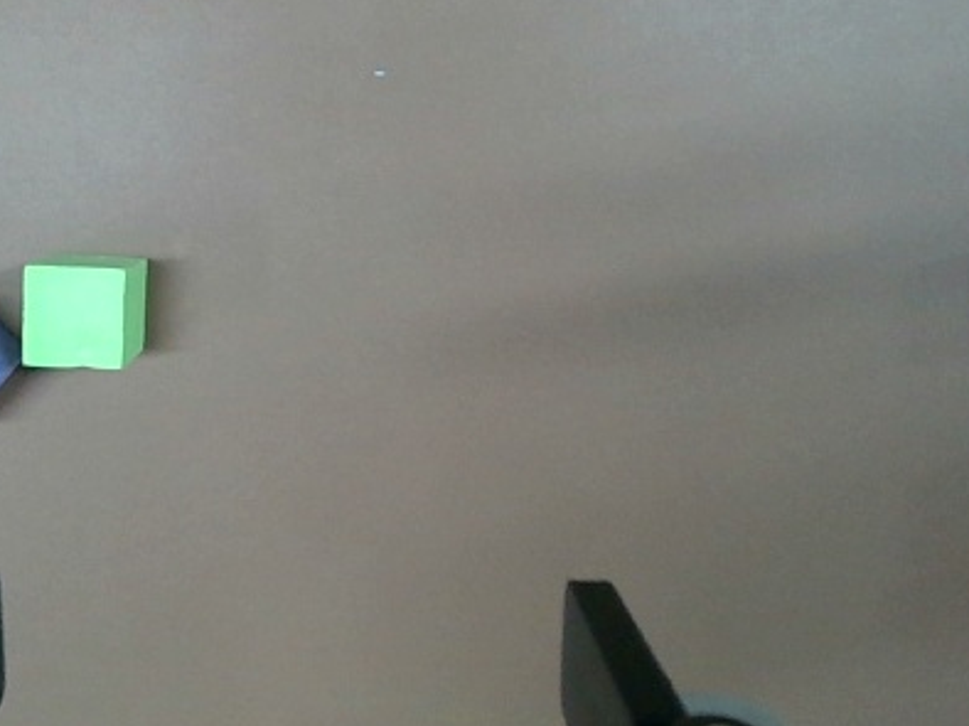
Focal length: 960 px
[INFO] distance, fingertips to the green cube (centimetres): 42.3
